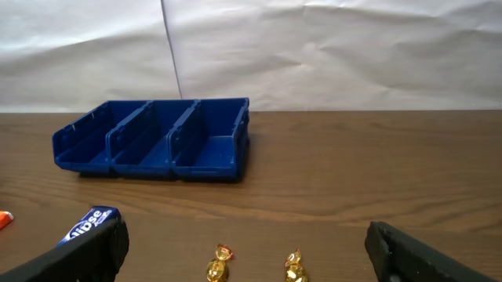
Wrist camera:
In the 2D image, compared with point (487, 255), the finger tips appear higher.
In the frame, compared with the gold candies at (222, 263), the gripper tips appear higher.
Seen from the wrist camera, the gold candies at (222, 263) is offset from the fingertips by 1.2 in left.
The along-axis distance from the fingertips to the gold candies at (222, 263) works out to 3.9 in.
